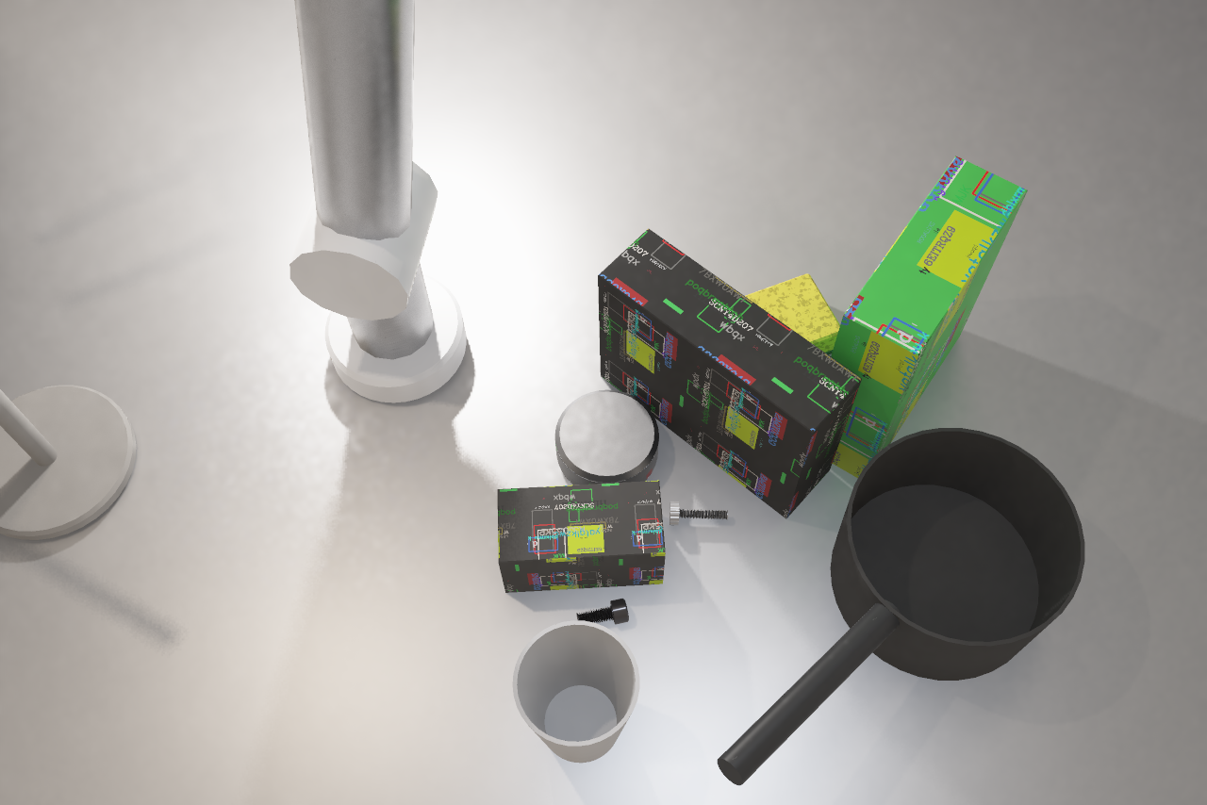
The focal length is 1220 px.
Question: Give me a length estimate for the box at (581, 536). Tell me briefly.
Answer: Roughly 0.124 meters at its longest.

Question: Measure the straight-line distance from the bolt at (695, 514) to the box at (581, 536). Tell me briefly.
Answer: My estimate is 0.113 meters.

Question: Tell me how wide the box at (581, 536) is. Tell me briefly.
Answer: Just about 0.082 meters.

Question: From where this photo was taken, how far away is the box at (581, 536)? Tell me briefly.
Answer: The camera is 0.912 meters from the box at (581, 536).

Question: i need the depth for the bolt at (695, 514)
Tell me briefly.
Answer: It's roughly 0.979 meters from the lens.

